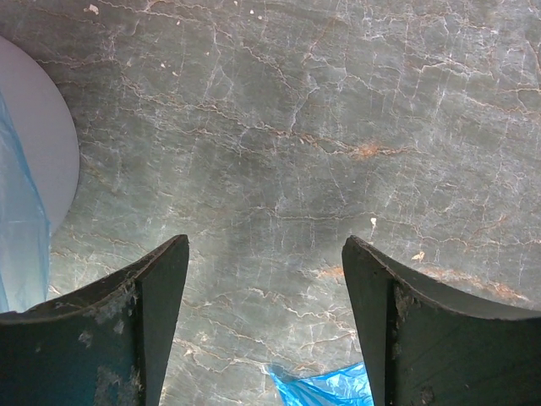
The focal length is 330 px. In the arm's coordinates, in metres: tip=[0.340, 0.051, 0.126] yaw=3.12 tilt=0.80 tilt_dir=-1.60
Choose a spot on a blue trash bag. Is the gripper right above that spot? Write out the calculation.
Blue trash bag: at (344, 386)
Spot straight below the gripper: (264, 214)
Error right in the picture ≈ 0.066 m
Error up in the picture ≈ -0.149 m
Picture right, in the arm's axes = (cos(yaw), sin(yaw)) = (cos(3.12), sin(3.12)) = (-1.000, 0.022)
Picture up, in the arm's axes = (-sin(yaw), cos(yaw)) = (-0.022, -1.000)
Move = error right × picture right + error up × picture up = 0.066 × (-1.000, 0.022) + (-0.149) × (-0.022, -1.000) = (-0.063, 0.150) m
New position = tip + move = (0.340, 0.051) + (-0.063, 0.150) = (0.277, 0.201) m
Distance to move = √((-0.063)² + 0.150²) = 0.163 m
Lined up (within 0.02 m)? 0.163 ≥ 0.02, so no
